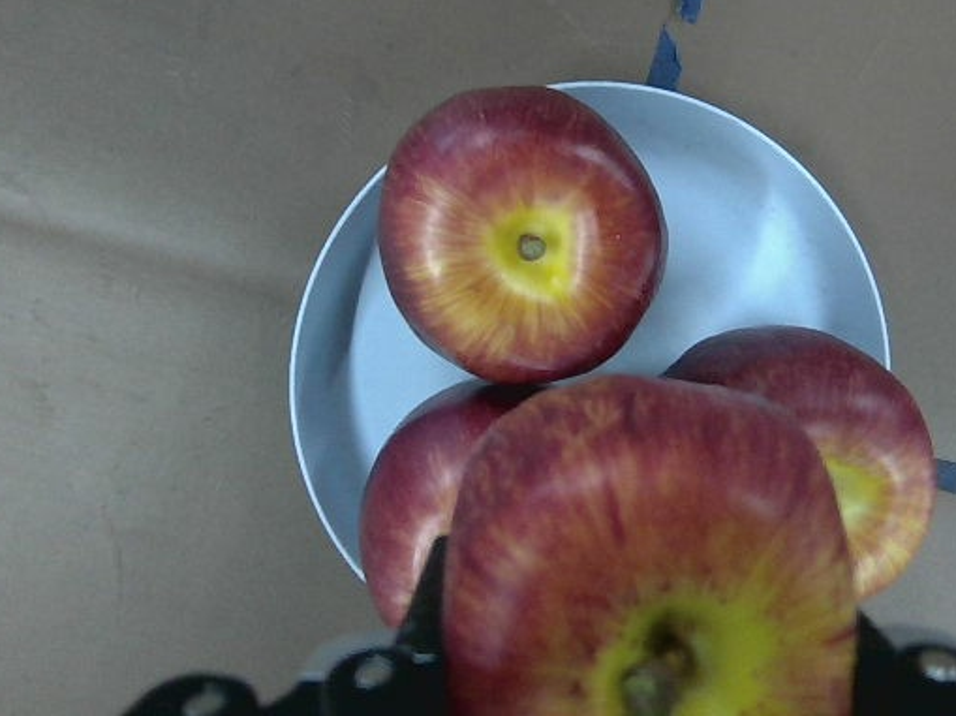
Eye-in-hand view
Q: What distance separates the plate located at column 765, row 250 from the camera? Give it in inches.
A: 11.1 in.
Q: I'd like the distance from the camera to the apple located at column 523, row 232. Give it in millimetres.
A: It's about 210 mm away.
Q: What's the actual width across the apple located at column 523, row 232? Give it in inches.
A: My estimate is 2.8 in.
